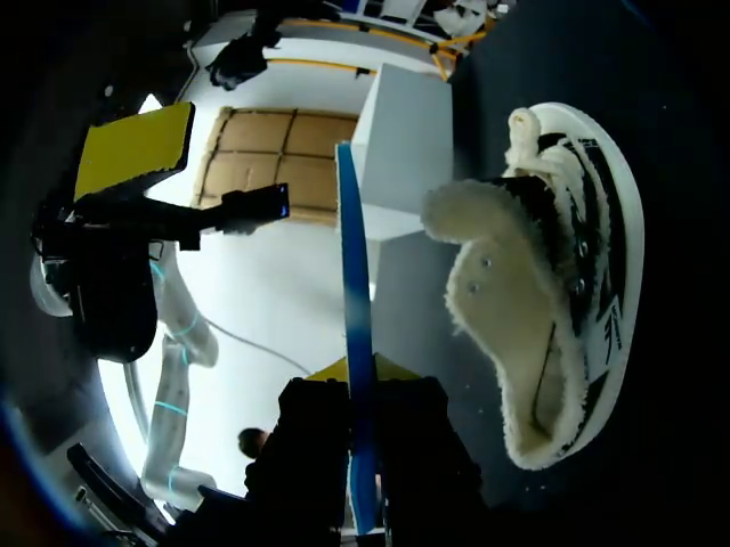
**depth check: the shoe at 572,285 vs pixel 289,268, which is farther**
I think pixel 289,268.

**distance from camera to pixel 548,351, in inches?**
It's 5in away.

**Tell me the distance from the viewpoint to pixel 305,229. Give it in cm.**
Depth: 149cm.

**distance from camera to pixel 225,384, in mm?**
1373mm, roughly.

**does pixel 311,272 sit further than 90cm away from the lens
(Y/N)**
Y

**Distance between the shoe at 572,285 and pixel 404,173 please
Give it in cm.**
That's roughly 31cm.

